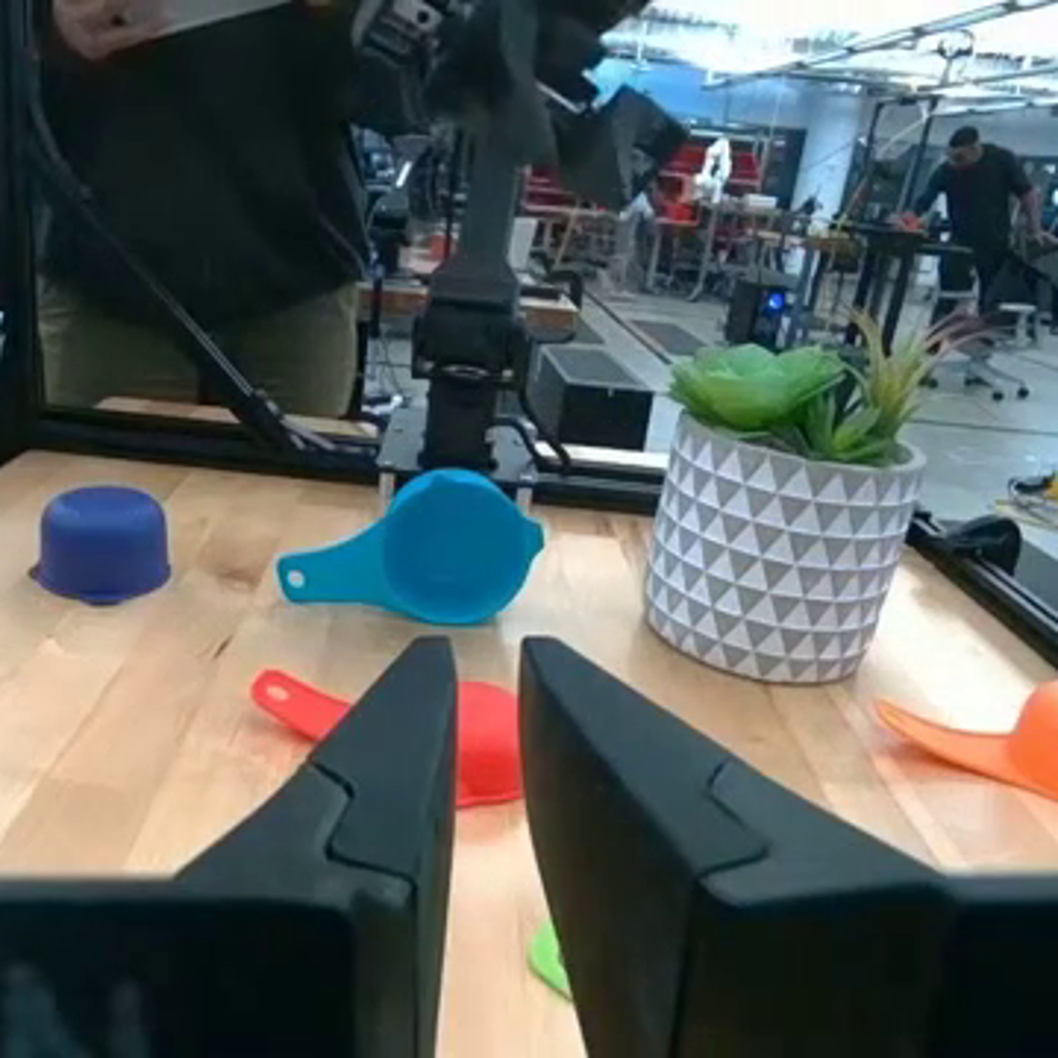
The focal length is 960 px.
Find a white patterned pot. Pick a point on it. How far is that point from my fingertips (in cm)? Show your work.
Where the fingertips would meet: at (504, 692), depth ≈ 10.9 cm
White patterned pot: at (777, 545), depth ≈ 48.9 cm
Forward = object depth - fingertip depth = 48.9 - 10.9 = 38.0 cm
Right of the fingertips ≈ 17.7 cm
Down from the fingertips ≈ -1.0 cm
Straight-line distance = √(forward² + right² + down²) = √(38.0² + 17.7² + (-1.0)²) = 41.9 cm
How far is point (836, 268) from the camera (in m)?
4.535
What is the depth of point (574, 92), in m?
0.474
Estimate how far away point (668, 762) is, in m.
0.075
